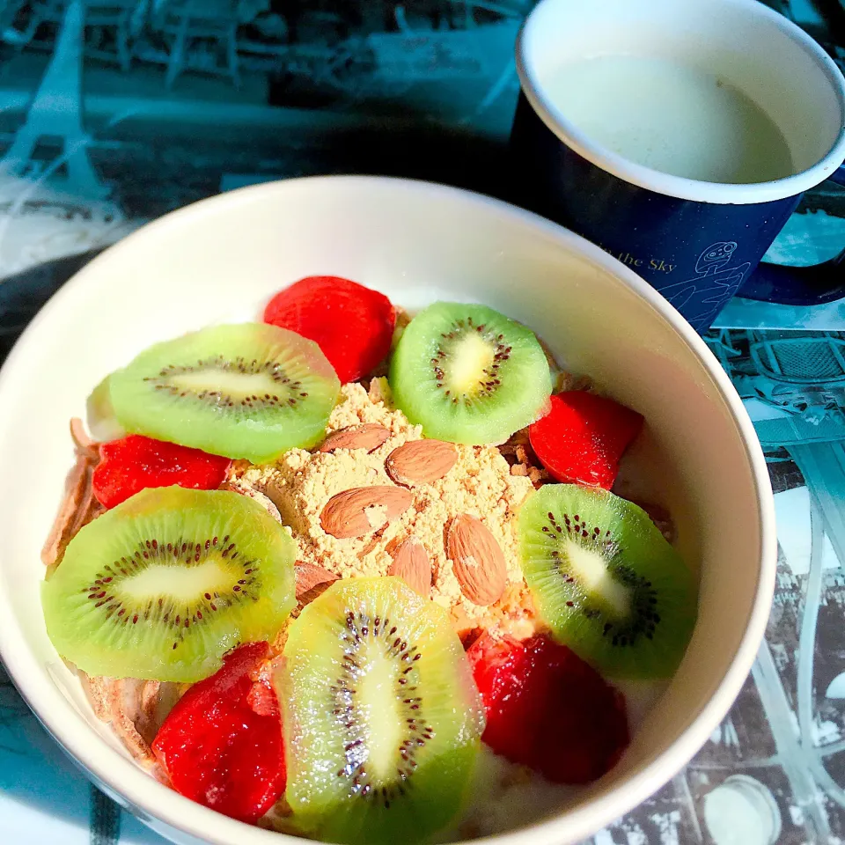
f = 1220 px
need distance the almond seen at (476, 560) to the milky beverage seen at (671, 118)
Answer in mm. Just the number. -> 128
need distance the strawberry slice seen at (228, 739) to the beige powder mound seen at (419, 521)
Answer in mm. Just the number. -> 65
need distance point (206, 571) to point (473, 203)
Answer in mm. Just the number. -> 111
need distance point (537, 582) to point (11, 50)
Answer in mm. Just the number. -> 240
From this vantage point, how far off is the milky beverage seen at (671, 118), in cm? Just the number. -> 31.5
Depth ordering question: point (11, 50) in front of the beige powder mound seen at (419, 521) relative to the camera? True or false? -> false
